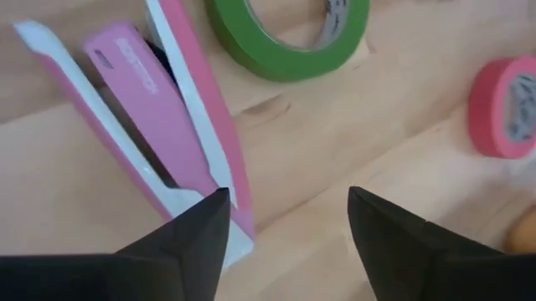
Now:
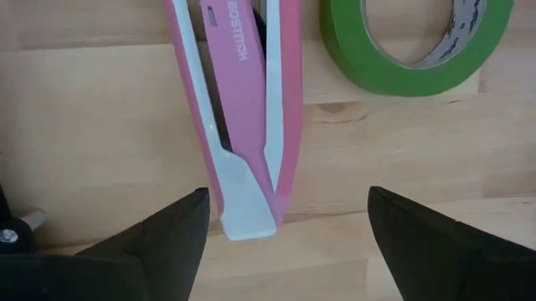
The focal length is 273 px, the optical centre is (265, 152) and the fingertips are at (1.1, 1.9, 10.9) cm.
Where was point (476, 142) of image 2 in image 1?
[386, 95]
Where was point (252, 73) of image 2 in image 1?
[169, 103]
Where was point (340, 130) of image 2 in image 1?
[273, 126]
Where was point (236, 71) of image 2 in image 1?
[152, 106]
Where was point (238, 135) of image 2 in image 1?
[178, 169]
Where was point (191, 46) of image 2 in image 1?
[92, 96]
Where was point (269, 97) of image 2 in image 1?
[195, 120]
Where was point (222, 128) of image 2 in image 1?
[159, 167]
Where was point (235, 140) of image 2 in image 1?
[177, 174]
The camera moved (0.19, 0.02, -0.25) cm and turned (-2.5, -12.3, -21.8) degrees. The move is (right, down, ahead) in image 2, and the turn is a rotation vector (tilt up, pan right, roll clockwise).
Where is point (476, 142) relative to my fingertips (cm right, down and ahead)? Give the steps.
Same point in image 1: (386, 95)
Lens distortion: small
With the camera's turn undone = (386, 95) rotated by (2.5, 12.3, 21.8) degrees = (482, 142)
Shift in x = 482 − 476 = 6 px, too small to triangulate
Depth ≈ 22.4 cm
Right of the camera ≈ 17.6 cm
Down from the camera ≈ -0.8 cm
Offset = (right, down, depth) − fingertips = (17.6, -0.8, 22.4) − (1.1, 1.9, 10.9) = (16.5, -2.7, 11.5) cm
Between the fingers? no
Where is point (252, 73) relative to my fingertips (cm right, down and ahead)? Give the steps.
Same point in image 1: (169, 103)
Lens distortion: small
With the camera's turn undone = (169, 103) rotated by (2.5, 12.3, 21.8) degrees = (255, 73)
Shift in x = 255 − 252 = 3 px, too small to triangulate
Depth ≈ 15.8 cm
Right of the camera = (x − centre x) × depth ÷ focal length = (252 − 265) × 15.8 ÷ 273 = -0.8 cm
Down from the camera = (y − centre y) × depth ÷ focal length = (73 − 152) × 15.8 ÷ 273 = -4.6 cm
Offset = (right, down, depth) − fingertips = (-0.8, -4.6, 15.8) − (1.1, 1.9, 10.9) = (-1.9, -6.5, 4.9) cm
Between the fingers? no
